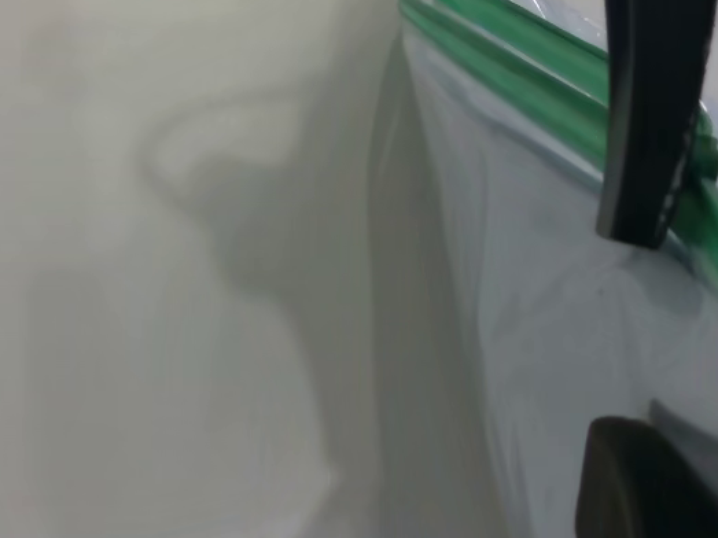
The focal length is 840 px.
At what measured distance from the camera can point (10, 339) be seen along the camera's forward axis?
239 millimetres

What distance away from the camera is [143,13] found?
289mm

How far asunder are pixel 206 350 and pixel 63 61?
0.110m

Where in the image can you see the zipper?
[507, 55]

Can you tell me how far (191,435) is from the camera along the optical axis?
0.237m

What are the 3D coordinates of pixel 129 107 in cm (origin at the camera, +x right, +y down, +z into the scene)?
(-7.5, -5.3, 27.4)

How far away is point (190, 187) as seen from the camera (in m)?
0.267

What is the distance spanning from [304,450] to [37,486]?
7.3 centimetres

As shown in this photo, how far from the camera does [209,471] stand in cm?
23.4

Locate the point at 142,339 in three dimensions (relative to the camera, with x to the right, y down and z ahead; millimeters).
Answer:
(-64, 21, 245)

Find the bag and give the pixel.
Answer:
[548,338]

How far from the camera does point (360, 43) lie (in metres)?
0.298

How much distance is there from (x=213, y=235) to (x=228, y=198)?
1.4 cm

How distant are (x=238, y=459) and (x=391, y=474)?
0.145 feet

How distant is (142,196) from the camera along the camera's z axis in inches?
10.35

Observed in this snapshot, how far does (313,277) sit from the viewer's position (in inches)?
10.27
